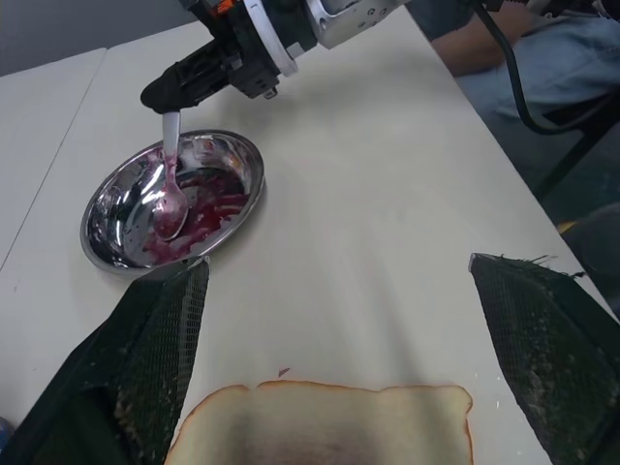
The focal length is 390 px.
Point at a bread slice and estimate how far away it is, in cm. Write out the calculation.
Pixel: (283, 421)
Endpoints: (184, 422), (466, 422)
Size in the image = 466 - 184 = 282 px
Physical size ≈ 12.7 cm
Depth = focal length × physical size / size in the image = 390 × 12.7 / 282 = 17.6 cm
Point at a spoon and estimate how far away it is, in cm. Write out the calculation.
Pixel: (170, 207)
Endpoints: (168, 241), (180, 116)
Size in the image = √((180 - 168)² + (241 - 116)²) = 126 px
Physical size ≈ 9.9 cm
Depth = focal length × physical size / size in the image = 390 × 9.9 / 126 = 30.6 cm
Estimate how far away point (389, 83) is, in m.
0.341
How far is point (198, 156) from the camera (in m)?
0.306
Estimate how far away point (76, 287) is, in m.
0.270
